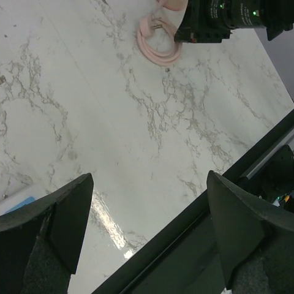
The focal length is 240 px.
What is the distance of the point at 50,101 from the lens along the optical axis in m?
0.342

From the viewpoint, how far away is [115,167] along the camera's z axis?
1.194 ft

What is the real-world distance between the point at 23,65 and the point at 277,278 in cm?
37.2

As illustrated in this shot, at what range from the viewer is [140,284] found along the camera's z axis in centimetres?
33.9

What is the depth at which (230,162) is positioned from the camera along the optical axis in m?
0.481

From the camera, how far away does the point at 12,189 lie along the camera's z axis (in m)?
0.295

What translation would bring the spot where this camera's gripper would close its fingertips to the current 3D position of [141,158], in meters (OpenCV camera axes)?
(-0.010, -0.001, 0.240)

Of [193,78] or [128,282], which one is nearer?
[128,282]

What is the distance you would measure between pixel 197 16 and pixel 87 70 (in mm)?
191

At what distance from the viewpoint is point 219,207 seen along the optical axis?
0.400 feet

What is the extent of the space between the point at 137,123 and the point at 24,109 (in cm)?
16.8

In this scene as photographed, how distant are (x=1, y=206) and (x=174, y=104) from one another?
1.029ft

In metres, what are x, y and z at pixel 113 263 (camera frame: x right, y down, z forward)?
(-0.047, 0.161, 0.330)

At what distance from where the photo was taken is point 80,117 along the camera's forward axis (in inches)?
14.02

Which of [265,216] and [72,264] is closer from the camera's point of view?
[265,216]

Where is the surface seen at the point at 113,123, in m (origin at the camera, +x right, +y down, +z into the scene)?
(-0.052, -0.037, 0.380)

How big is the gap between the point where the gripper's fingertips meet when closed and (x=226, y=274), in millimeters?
67

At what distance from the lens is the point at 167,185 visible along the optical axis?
0.401 metres

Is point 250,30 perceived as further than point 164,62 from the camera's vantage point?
Yes

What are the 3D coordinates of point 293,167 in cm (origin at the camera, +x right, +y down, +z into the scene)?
(28.8, 4.2, 46.4)

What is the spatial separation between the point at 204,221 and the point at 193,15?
0.342 meters

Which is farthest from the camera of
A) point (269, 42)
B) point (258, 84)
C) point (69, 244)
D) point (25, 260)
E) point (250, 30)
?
point (269, 42)

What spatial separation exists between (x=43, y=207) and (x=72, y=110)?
0.922ft

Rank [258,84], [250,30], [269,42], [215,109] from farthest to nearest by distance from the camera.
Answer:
[269,42], [250,30], [258,84], [215,109]

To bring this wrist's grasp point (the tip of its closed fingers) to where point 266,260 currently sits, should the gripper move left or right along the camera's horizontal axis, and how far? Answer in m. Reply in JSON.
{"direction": "right", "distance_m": 0.035}

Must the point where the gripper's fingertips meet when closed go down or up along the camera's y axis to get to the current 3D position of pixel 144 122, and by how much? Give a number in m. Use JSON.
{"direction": "up", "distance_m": 0.060}

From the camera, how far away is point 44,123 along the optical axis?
1.084ft
